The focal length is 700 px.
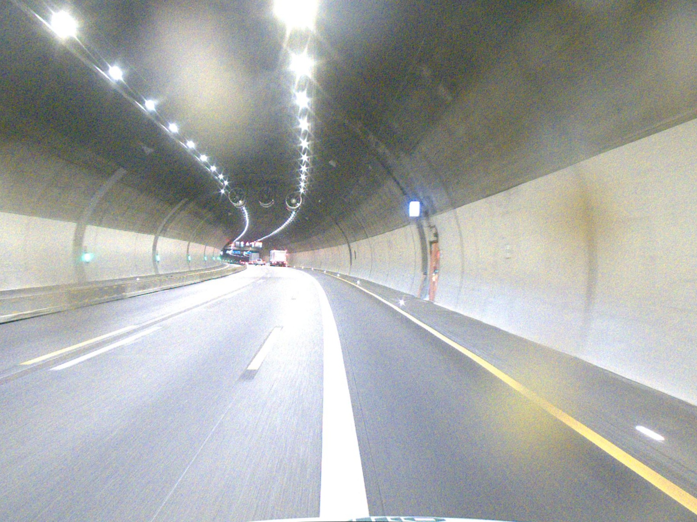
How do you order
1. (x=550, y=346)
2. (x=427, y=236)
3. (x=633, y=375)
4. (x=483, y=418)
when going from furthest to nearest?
(x=427, y=236) → (x=550, y=346) → (x=633, y=375) → (x=483, y=418)

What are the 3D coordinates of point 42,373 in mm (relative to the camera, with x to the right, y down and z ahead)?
(-4051, 1411, 9334)

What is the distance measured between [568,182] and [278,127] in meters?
24.9

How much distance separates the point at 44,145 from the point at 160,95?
4800 millimetres

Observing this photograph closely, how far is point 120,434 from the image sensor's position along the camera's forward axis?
242 inches

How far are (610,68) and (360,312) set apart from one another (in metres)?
13.7

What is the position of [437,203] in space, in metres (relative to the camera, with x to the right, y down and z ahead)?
(2.97, -1.82, 23.45)

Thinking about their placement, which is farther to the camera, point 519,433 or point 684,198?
point 684,198

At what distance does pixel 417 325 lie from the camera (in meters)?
17.5

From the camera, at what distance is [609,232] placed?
34.6 ft

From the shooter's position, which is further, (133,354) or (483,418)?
(133,354)

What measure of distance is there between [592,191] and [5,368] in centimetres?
891

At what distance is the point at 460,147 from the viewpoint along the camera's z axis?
17.2m

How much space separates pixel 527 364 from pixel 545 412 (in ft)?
10.0

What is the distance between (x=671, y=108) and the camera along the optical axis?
7999 mm

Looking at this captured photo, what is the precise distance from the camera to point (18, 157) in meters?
26.1

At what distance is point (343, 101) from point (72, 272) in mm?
19242

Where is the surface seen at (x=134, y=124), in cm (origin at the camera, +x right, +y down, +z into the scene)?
(-948, -576, 3115)

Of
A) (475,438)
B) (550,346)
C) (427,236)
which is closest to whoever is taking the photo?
(475,438)

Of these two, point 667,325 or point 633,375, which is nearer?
point 667,325

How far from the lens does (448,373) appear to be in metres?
9.95

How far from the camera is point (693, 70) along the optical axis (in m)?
7.27

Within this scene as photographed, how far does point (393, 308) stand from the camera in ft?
78.2
